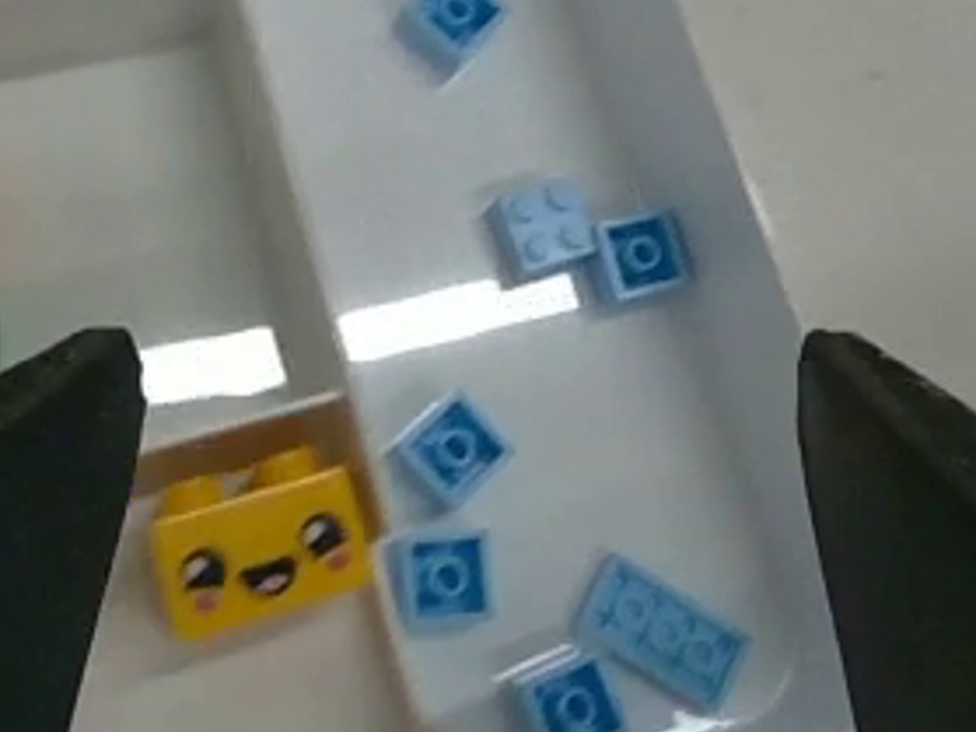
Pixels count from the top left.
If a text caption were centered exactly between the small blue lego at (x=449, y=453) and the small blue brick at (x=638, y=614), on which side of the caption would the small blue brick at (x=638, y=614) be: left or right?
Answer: Right
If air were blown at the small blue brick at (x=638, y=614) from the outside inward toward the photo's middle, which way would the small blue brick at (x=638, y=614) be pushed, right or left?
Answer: Left
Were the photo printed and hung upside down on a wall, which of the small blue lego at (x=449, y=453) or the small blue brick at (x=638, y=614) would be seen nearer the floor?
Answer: The small blue lego
